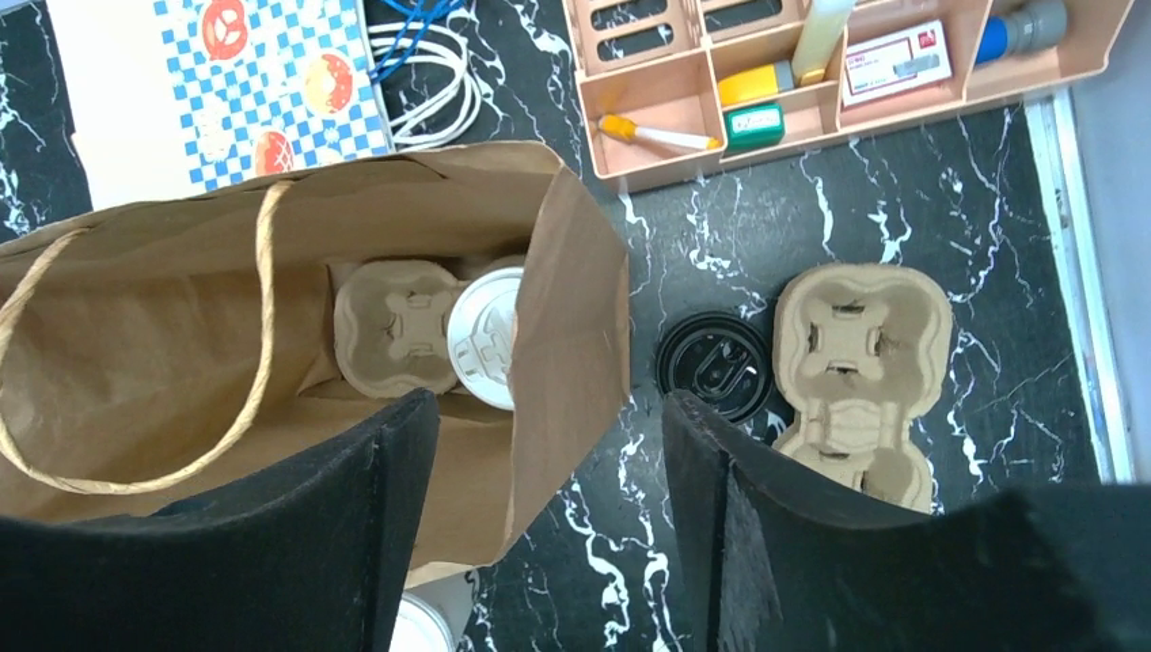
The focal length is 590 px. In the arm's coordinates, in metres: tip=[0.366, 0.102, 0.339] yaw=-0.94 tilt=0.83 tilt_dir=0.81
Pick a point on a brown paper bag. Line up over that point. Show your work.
Brown paper bag: at (133, 338)
Going straight down, the gripper lands at: (638, 328)
Gap right in the image ≈ -0.249 m
Gap up in the image ≈ 0.005 m
Image right, in the arm's axes = (cos(yaw), sin(yaw)) = (cos(-0.94), sin(-0.94)) = (0.590, -0.808)
Image up, in the arm's axes = (-sin(yaw), cos(yaw)) = (0.808, 0.590)
Move = gap right · image right + gap up · image up = -0.249 · (0.590, -0.808) + 0.005 · (0.808, 0.590) = (-0.143, 0.204) m
Target = tip + move = (0.366, 0.102) + (-0.143, 0.204) = (0.223, 0.306) m
Distance to move = √((-0.143)² + 0.204²) = 0.249 m
Already lined up (within 0.02 m)? 0.249 ≥ 0.02, so no
